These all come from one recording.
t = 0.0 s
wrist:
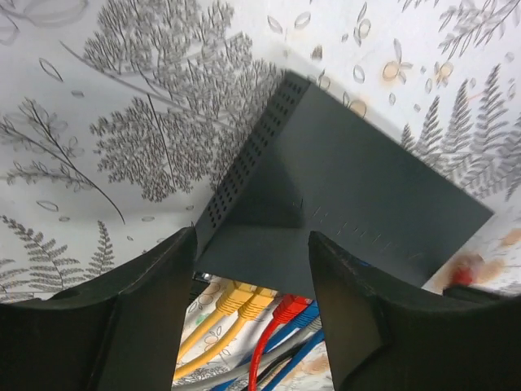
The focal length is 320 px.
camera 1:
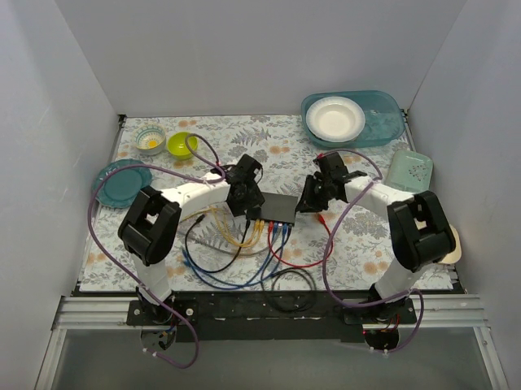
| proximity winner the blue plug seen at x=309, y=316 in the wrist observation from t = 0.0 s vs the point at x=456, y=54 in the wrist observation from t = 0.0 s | The point at x=456, y=54 in the wrist observation from t = 0.0 s. |
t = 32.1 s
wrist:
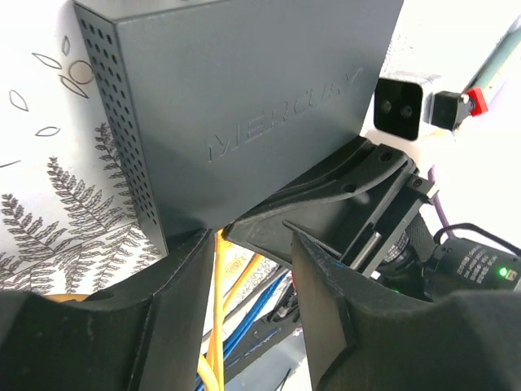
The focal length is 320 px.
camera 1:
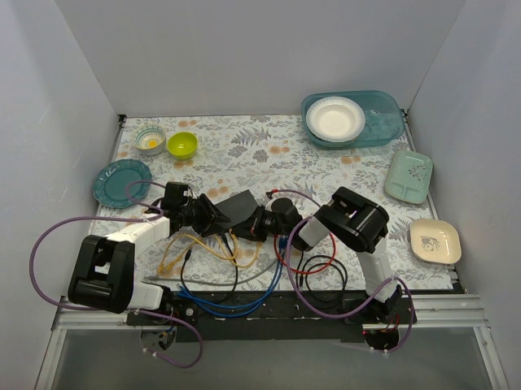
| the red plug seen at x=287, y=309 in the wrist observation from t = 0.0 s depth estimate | 20.3 cm. |
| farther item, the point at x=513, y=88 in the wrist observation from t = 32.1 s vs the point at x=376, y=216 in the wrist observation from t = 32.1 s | The point at x=513, y=88 in the wrist observation from t = 32.1 s. |
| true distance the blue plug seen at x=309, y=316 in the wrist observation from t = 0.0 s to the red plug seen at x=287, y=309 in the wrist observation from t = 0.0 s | 2.0 cm. |
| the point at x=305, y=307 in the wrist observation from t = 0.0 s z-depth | 20.6 cm. |
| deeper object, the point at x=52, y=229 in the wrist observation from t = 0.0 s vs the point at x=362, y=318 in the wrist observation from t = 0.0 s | The point at x=52, y=229 in the wrist observation from t = 0.0 s. |
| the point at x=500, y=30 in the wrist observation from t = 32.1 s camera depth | 48.9 cm. |
